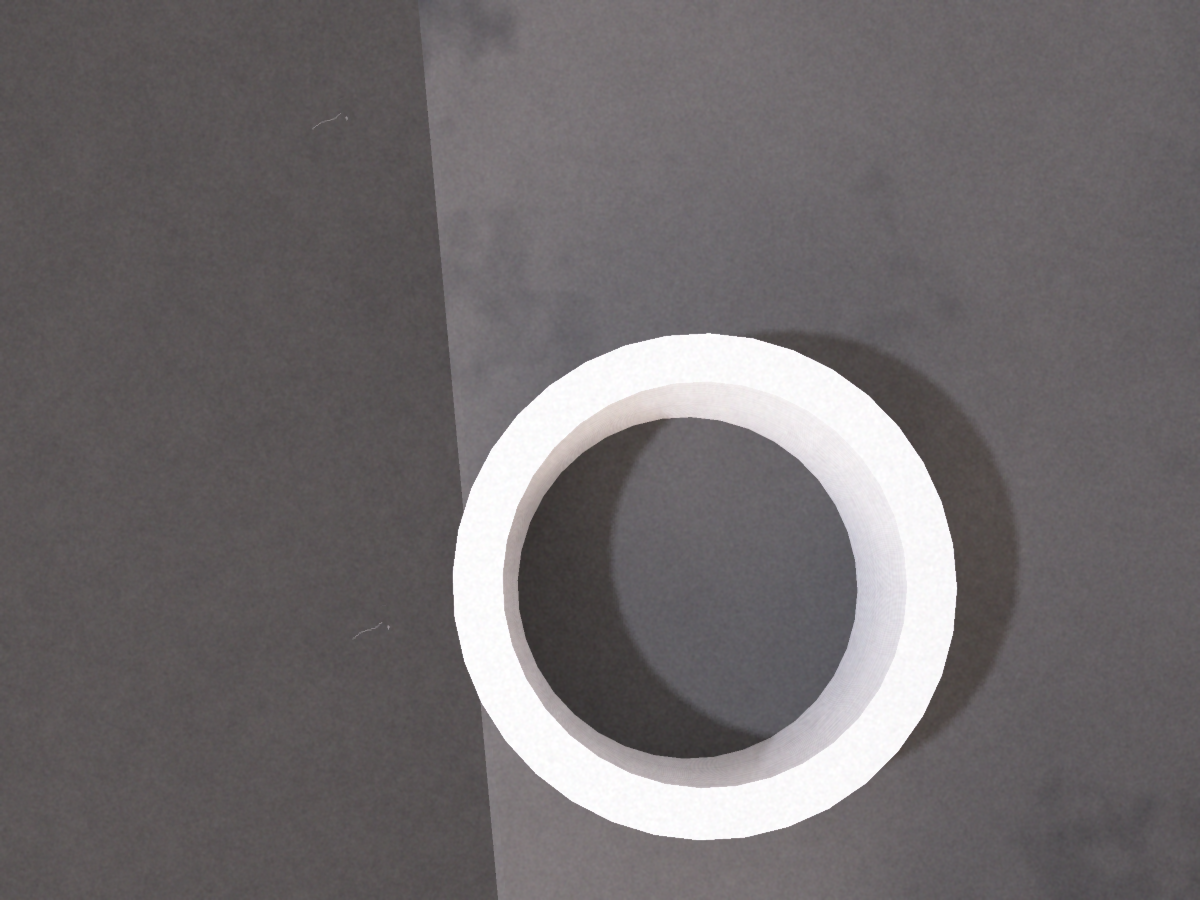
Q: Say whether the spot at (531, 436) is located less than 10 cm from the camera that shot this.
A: no
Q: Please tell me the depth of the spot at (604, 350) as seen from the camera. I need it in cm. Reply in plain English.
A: Around 30.3 cm.
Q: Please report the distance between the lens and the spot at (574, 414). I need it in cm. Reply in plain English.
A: Close to 25.2 cm.
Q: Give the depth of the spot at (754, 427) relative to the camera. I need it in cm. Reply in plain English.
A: The spot at (754, 427) sits about 29.5 cm away.
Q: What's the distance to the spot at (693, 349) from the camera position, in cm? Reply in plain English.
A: The spot at (693, 349) sits about 25.4 cm away.
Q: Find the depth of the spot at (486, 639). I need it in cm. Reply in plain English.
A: The depth is 24.7 cm.
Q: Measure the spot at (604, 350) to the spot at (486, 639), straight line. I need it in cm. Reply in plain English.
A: Approximately 8.3 cm.
